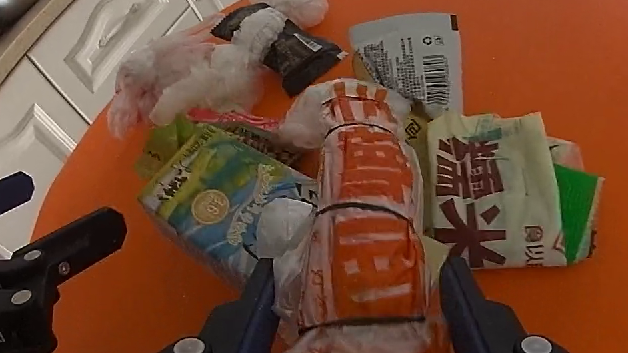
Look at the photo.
Which is it in the photo: is the rolled orange-and-white plastic bag at x=368, y=258 to the left or to the right of the green-blue carton at x=215, y=198? Answer: right
Seen from the camera, does the black wrapper have to move closer or farther to get over to the rolled orange-and-white plastic bag at x=368, y=258? Answer: closer
The green-blue carton at x=215, y=198 is the goal; which way does the black wrapper move relative to the camera: farther or closer? Answer: closer
